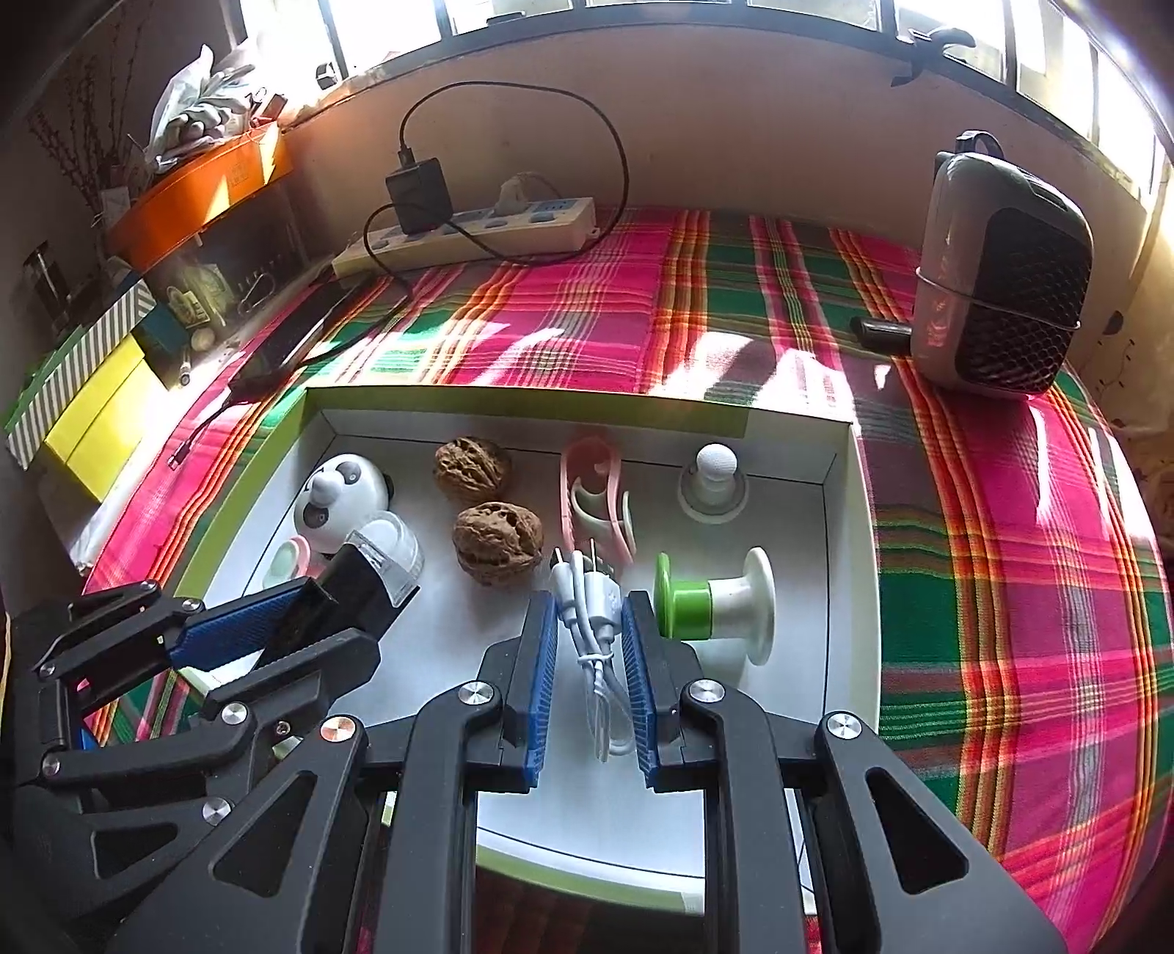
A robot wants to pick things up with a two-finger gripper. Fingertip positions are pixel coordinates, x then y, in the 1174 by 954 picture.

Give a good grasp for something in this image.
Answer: [[491, 641], [514, 490]]

